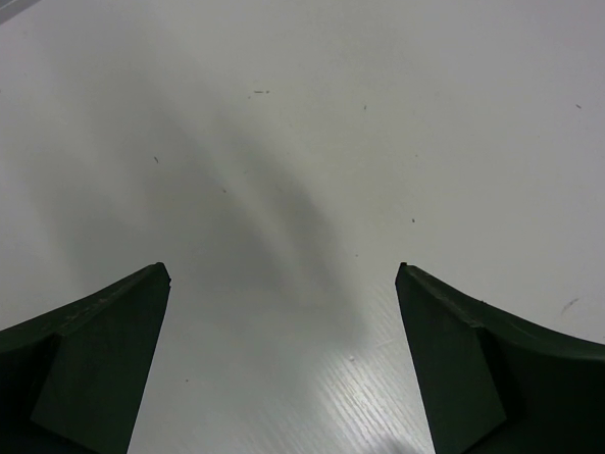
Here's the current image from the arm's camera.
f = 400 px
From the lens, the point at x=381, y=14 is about 10 inches away.
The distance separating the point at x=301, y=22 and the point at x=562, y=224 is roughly 8 inches.
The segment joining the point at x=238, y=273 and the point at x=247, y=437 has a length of 3 inches.
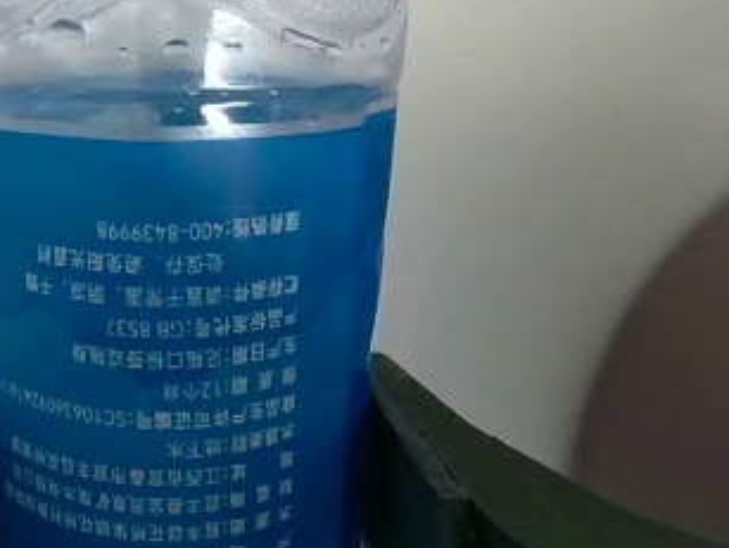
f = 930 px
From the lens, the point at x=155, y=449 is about 4 inches away.
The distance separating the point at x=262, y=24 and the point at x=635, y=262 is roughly 6 inches.
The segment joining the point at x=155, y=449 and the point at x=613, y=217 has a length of 6 inches.
